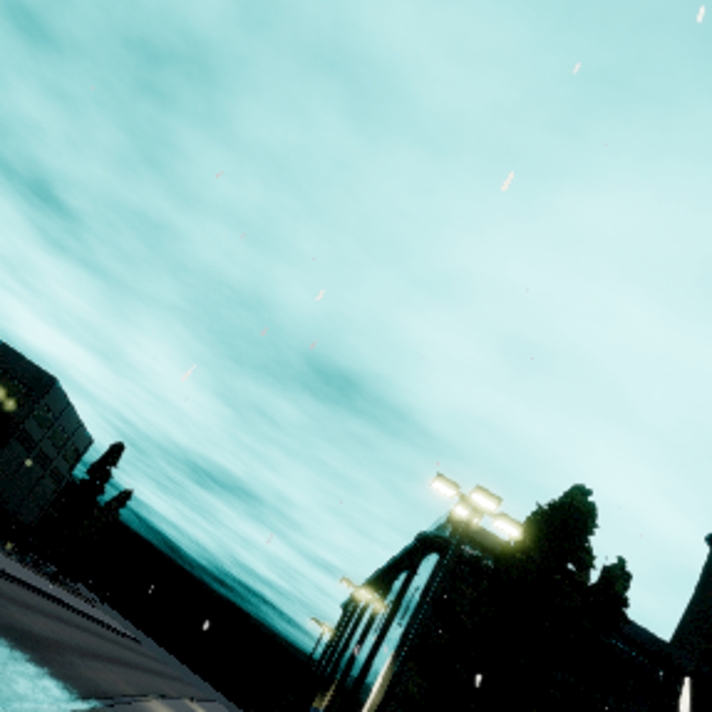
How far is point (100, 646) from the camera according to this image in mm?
54274

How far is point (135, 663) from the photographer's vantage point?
64.0 m

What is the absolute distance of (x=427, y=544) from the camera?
4564cm

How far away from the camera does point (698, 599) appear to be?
180 ft

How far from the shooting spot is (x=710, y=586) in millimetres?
54741

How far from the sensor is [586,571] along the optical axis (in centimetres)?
3209

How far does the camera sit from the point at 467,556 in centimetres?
4474
